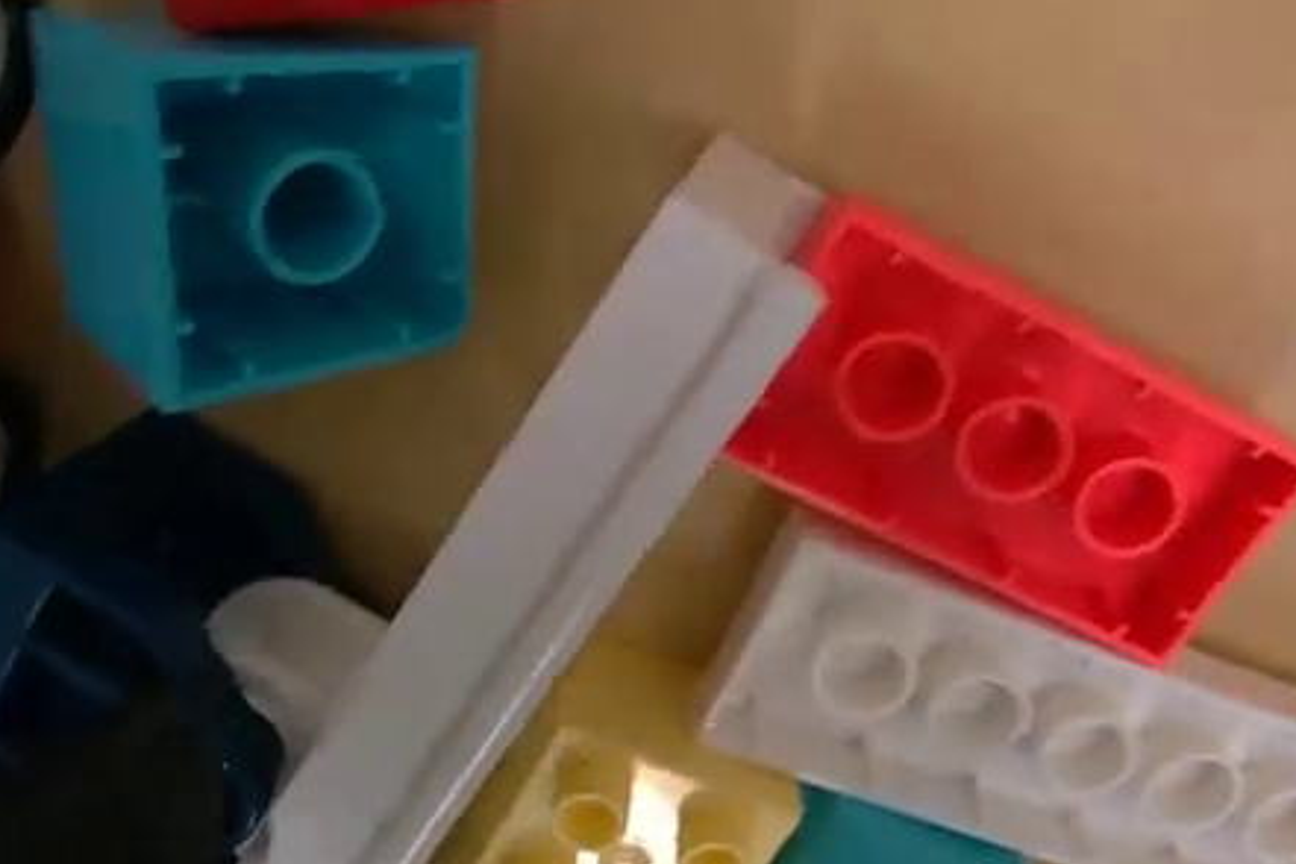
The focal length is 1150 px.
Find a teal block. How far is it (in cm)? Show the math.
Position in the image: (274, 213)
Edge pixels: (54, 210), (471, 216)
Size in pixels = √((471 − 54)² + (216 − 210)²) = 417 px
Actual size ≈ 4.0 cm
Depth = focal length × actual size ÷ size in pixels = 1150 × 4.0 ÷ 417 = 11.0 cm
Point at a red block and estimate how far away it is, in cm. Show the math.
Position in the image: (1021, 427)
Edge pixels: (939, 568), (1078, 323)
Size in pixels = √((1078 − 939)² + (568 − 323)²) = 282 px
Actual size ≈ 3.2 cm
Depth = focal length × actual size ÷ size in pixels = 1150 × 3.2 ÷ 282 = 13.0 cm
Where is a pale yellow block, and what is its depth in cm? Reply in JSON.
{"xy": [615, 833], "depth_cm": 13.6}
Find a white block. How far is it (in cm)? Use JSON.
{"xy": [1021, 724], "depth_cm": 14.0}
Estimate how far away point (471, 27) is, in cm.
12.3
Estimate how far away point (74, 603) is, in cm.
11.3
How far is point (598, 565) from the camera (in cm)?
9.8
